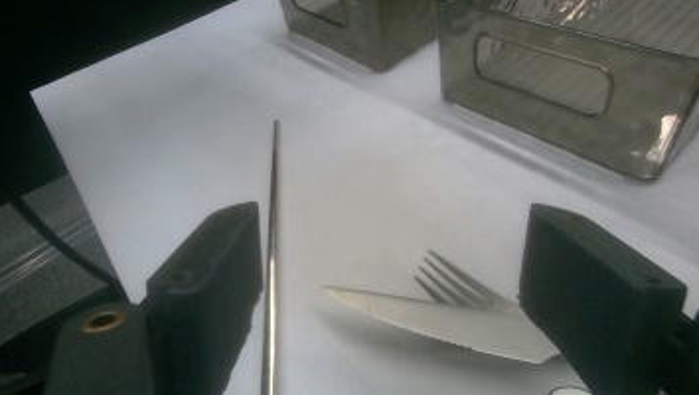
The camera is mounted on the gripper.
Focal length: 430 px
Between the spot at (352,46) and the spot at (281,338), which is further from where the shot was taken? The spot at (352,46)
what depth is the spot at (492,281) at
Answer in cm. Approx. 21.1 cm
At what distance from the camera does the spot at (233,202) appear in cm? Approx. 28.4 cm
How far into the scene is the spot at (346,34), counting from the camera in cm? Approx. 36.0 cm
